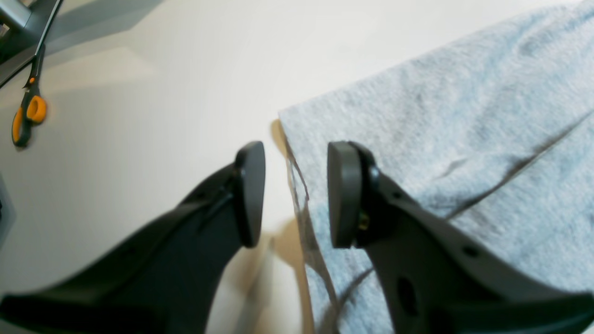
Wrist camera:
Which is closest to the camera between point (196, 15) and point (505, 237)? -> Point (505, 237), by the look of it.
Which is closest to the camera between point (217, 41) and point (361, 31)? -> Point (361, 31), by the look of it.
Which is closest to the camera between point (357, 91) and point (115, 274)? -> Point (115, 274), by the look of it.
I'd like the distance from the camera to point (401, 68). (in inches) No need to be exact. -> Estimated at 8 in.
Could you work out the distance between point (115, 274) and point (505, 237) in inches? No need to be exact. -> Close to 7 in.
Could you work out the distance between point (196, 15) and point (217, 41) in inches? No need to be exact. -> My estimate is 3 in.
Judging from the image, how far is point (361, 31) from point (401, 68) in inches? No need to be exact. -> Approximately 2 in.
